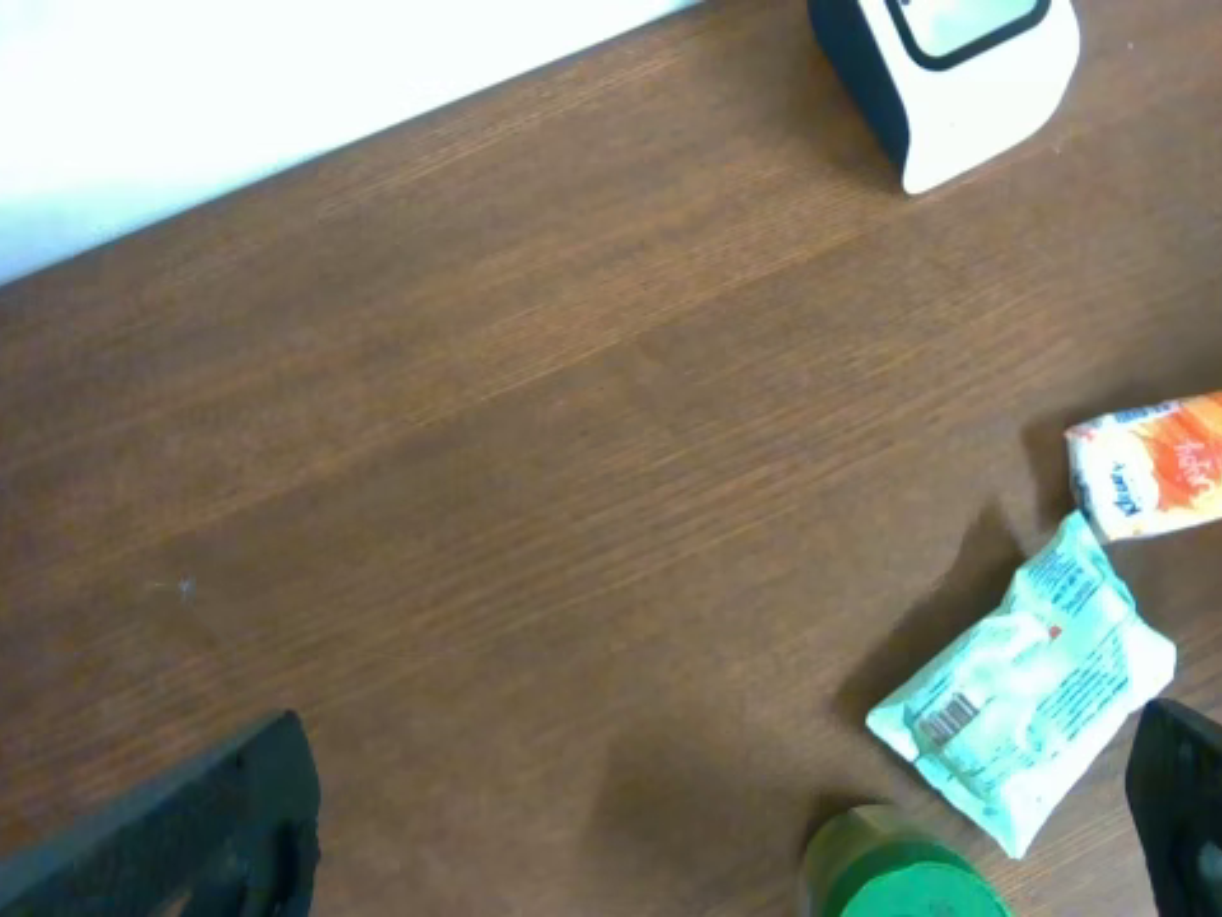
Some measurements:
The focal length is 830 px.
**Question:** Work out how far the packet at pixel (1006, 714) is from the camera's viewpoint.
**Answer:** 34.0 centimetres

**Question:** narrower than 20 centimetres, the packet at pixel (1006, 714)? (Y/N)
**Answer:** Y

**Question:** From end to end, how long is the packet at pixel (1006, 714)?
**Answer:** 11.2 centimetres

